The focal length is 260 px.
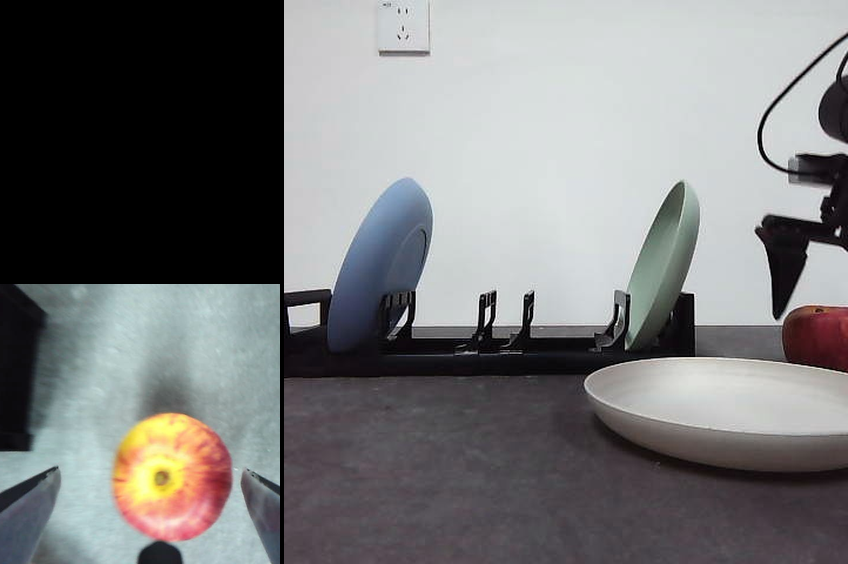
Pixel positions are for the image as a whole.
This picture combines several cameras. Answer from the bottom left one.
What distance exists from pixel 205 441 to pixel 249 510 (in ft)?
0.127

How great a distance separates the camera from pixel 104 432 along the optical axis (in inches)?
8.41

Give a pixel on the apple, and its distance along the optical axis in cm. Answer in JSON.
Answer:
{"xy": [171, 477], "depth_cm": 13.8}

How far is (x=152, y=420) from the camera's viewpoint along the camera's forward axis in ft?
0.478

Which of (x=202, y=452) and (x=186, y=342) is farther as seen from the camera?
(x=186, y=342)

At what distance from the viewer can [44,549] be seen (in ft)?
0.697

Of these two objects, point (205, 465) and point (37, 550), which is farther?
point (37, 550)

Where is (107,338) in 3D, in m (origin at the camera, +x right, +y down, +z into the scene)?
(-0.027, -0.072, 0.222)

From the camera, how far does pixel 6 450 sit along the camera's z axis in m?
0.198

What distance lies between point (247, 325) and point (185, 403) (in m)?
0.078

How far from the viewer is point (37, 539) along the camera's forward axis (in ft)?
0.362

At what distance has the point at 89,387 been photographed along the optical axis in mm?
221

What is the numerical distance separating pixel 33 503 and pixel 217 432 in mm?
137

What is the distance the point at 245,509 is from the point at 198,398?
89 mm

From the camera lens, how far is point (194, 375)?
204 millimetres

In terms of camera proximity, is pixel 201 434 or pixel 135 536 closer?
pixel 201 434

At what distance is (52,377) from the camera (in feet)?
0.750

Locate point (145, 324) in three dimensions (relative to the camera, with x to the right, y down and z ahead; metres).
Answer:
(0.005, -0.082, 0.217)
